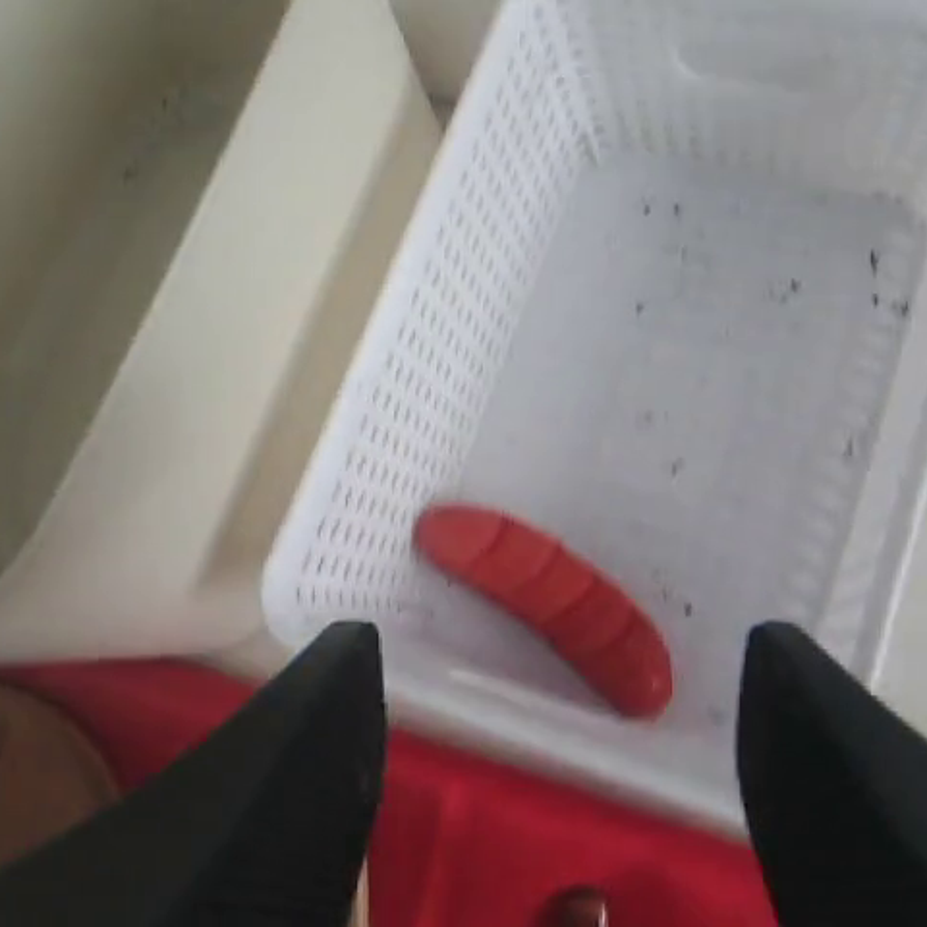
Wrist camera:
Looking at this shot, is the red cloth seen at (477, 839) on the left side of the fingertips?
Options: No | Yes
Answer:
Yes
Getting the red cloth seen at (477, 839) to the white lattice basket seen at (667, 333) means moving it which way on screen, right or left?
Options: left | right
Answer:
right
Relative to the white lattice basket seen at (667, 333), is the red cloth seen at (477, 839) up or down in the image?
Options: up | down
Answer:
down
